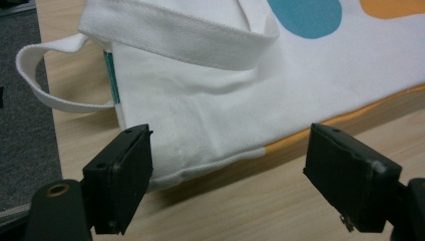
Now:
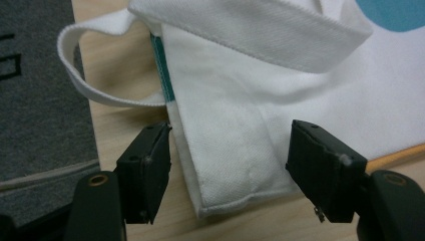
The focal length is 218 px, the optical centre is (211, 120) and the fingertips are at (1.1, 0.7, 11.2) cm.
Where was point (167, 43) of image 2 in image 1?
[116, 57]
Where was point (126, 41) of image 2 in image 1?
[87, 60]
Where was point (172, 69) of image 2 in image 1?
[119, 76]
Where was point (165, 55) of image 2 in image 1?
[114, 66]
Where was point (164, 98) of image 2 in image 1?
[113, 101]
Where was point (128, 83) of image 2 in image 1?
[88, 94]
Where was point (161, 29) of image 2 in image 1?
[112, 46]
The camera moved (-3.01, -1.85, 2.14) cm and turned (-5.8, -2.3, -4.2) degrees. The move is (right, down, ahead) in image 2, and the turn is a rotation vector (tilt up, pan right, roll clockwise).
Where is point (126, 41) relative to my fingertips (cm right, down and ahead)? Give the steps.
In image 1: (87, 60)
Lens distortion: small
With the camera's turn undone = (87, 60) rotated by (5.8, 2.3, 4.2) degrees = (100, 28)
Parallax in x = 100 − 126 = -26 px
Pixels from centre = 100 − 211 = -111 px
Depth = (focal length × move right − pixels from centre × move ahead) ÷ parallax = (218 × (-3.01) − (-111) × 2.14) ÷ (-26) = (-656.18 − (-237.54)) ÷ (-26) = -418.64 ÷ (-26) = 16.1 cm
Right of the camera = (x − centre x) × depth ÷ focal length = (126 − 211) × 16.1 ÷ 218 = -6.3 cm
Down from the camera = (y − centre y) × depth ÷ focal length = (41 − 120) × 16.1 ÷ 218 = -5.8 cm
Offset = (right, down, depth) − fingertips = (-6.3, -5.8, 16.1) − (1.1, 0.7, 11.2) = (-7.4, -6.5, 4.9) cm
Would closing now pinch that exact spot? no
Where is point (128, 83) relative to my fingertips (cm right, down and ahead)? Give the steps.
In image 1: (88, 94)
Lens distortion: small
With the camera's turn undone = (88, 94) rotated by (5.8, 2.3, 4.2) degrees = (100, 63)
Parallax in x = 100 − 128 = -28 px
Pixels from centre = 100 − 211 = -111 px
Depth = (focal length × move right − pixels from centre × move ahead) ÷ parallax = (218 × (-3.01) − (-111) × 2.14) ÷ (-28) = (-656.18 − (-237.54)) ÷ (-28) = -418.64 ÷ (-28) = 15.0 cm
Right of the camera = (x − centre x) × depth ÷ focal length = (128 − 211) × 15.0 ÷ 218 = -5.7 cm
Down from the camera = (y − centre y) × depth ÷ focal length = (83 − 120) × 15.0 ÷ 218 = -2.5 cm
Offset = (right, down, depth) − fingertips = (-5.7, -2.5, 15.0) − (1.1, 0.7, 11.2) = (-6.8, -3.2, 3.8) cm
Would closing now pinch that exact spot? no
